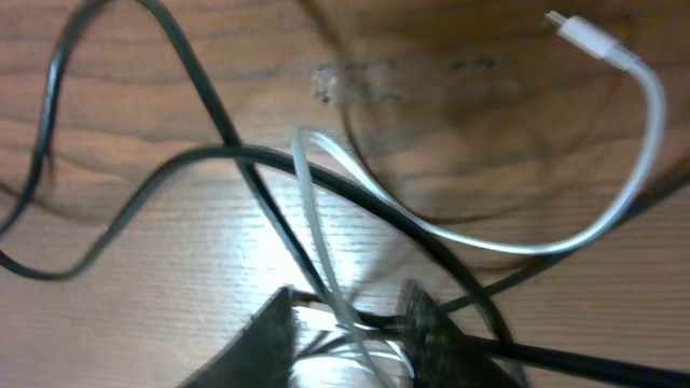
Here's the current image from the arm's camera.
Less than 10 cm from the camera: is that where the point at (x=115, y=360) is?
No.
